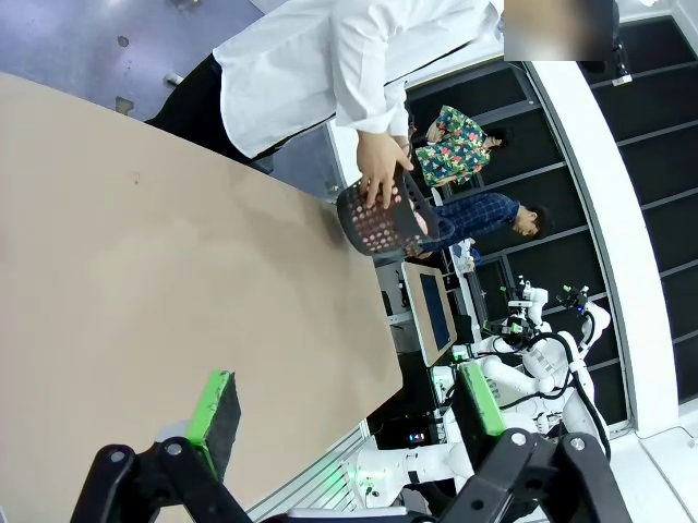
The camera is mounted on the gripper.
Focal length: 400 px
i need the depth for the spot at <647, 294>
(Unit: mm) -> 3078
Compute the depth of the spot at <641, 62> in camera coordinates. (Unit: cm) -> 296.6
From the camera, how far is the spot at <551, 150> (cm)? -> 359.9
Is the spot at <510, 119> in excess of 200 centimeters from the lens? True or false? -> True.
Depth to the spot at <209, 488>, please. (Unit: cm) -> 8.2
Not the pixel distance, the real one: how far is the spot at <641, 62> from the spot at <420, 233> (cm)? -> 418.0
